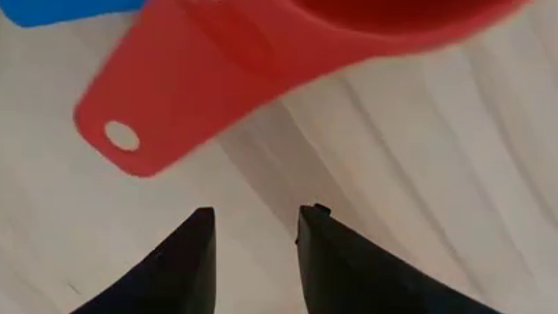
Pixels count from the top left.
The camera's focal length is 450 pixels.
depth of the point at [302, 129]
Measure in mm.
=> 170
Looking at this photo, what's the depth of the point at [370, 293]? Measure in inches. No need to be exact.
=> 3
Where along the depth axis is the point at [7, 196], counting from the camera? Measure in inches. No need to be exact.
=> 7
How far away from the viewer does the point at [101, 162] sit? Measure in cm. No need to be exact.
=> 17
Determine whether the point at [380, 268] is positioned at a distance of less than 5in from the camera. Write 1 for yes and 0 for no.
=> 1
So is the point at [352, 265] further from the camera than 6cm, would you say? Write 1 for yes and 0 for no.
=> 1
